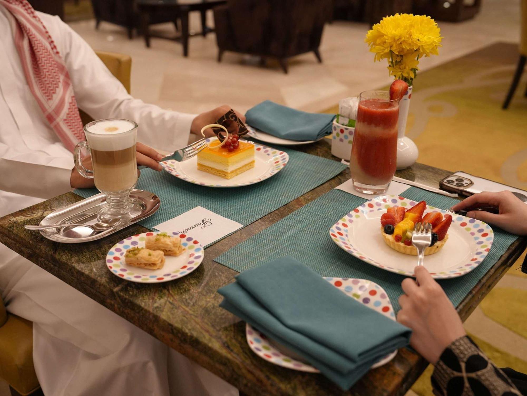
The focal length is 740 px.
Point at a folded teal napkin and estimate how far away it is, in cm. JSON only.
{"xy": [313, 318], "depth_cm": 82.5}
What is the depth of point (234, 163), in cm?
118.0
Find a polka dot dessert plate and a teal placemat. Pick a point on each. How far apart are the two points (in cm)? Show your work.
Polka dot dessert plate: pixel (388, 258), depth ≈ 96.6 cm
Teal placemat: pixel (336, 260), depth ≈ 97.6 cm
Gap across the image ≈ 6.6 cm
Depth gap = 97.6 - 96.6 = 1.0 cm
Distance = √(gap across the image² + depth gap²) = √(6.6² + 1.0²) = 6.7 cm
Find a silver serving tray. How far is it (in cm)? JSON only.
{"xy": [90, 218], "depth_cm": 105.4}
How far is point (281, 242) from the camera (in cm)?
101.2
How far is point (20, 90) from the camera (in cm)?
142.3
